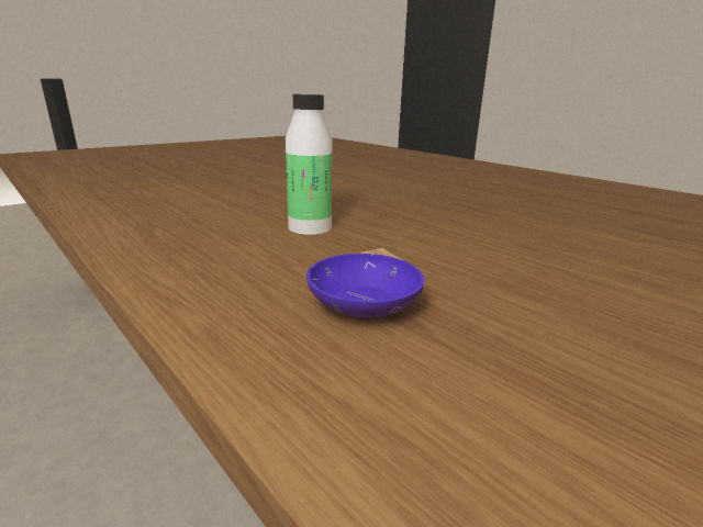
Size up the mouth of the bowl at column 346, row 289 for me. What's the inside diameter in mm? 75
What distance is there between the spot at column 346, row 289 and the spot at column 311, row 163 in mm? 153
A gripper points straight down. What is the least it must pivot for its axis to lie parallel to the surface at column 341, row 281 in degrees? 52
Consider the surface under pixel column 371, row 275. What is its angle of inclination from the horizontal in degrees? 43
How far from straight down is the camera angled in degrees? 67
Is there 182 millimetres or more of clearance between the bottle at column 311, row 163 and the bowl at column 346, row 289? No.
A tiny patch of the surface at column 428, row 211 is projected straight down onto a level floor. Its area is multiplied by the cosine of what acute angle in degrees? 0
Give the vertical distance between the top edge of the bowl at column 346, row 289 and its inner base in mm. 20
